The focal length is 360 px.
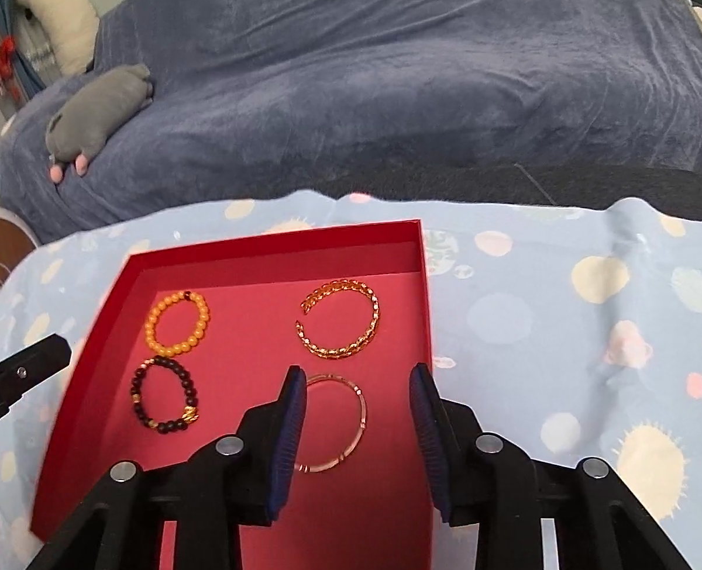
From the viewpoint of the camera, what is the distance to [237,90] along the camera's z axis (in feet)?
2.710

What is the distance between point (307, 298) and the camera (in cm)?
25.4

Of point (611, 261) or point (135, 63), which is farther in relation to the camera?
point (135, 63)

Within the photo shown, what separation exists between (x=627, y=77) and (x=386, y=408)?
91.7 cm

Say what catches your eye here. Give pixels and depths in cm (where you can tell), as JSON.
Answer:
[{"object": "dark bead bracelet", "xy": [165, 391]}, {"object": "thin gold bangle", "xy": [341, 424]}, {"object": "orange bead bracelet", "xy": [178, 323]}, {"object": "gold chain cuff", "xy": [341, 318]}, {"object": "red tray", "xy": [274, 248], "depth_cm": 25.0}, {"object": "grey plush toy", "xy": [98, 108], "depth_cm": 80.4}]

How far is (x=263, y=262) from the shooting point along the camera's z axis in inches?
10.27

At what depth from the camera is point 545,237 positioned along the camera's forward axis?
25.6cm

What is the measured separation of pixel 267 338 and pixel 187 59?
1.219 meters

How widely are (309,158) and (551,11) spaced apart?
2.731 feet

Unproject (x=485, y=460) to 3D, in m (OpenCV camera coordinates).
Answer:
(0.030, 0.039, 0.070)

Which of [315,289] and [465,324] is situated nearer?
[465,324]

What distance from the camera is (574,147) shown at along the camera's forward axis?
0.642m

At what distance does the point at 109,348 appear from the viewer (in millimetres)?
236

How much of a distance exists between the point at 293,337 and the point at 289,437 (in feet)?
0.499

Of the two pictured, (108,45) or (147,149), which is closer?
(147,149)

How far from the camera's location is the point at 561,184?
0.969 ft

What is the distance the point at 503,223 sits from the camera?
27.4 centimetres

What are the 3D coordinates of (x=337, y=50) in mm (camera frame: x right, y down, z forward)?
(-40, -640, 841)
